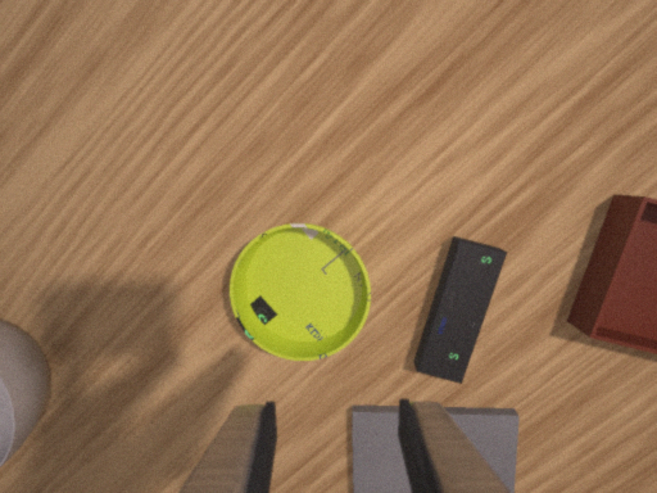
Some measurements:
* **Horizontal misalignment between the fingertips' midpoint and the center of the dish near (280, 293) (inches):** 1.5 inches
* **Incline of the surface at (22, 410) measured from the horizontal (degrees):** 85 degrees
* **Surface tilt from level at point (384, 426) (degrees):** 0 degrees
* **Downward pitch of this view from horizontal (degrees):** 79 degrees
